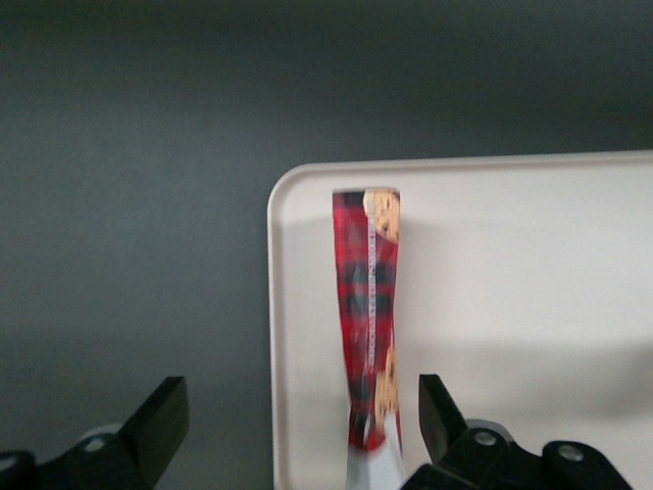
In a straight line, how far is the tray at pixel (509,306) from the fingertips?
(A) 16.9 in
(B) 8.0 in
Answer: B
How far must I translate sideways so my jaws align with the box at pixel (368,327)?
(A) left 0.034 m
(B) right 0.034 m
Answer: B
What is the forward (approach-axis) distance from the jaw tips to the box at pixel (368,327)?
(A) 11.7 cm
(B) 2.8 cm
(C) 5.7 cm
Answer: C
